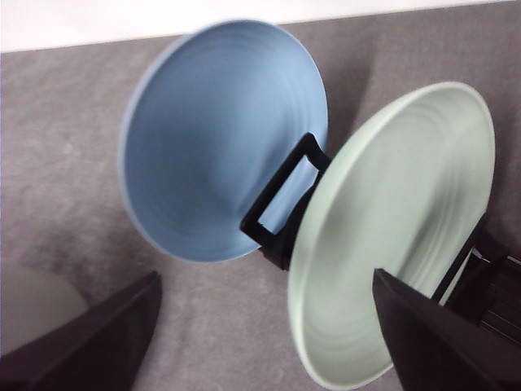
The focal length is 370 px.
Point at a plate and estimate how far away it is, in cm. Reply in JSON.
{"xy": [399, 201], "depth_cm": 25.7}
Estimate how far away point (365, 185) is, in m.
0.218
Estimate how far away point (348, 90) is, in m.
0.423
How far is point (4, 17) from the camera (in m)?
0.631
